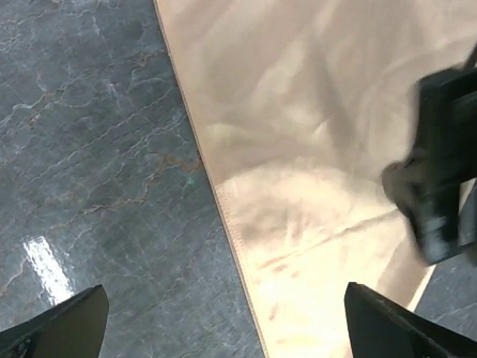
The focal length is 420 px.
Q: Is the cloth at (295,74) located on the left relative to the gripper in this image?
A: no
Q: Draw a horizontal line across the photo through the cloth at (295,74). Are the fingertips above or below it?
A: below
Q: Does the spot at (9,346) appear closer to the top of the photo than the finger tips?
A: no
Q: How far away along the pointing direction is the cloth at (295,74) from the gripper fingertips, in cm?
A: approximately 23.3cm
